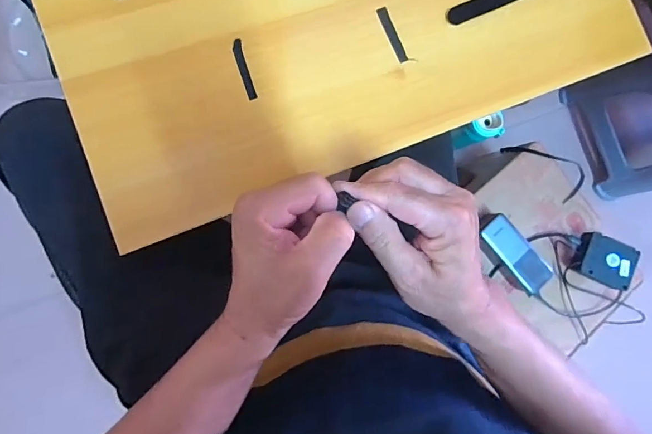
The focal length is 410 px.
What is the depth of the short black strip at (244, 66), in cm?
40.0
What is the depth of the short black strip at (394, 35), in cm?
42.7
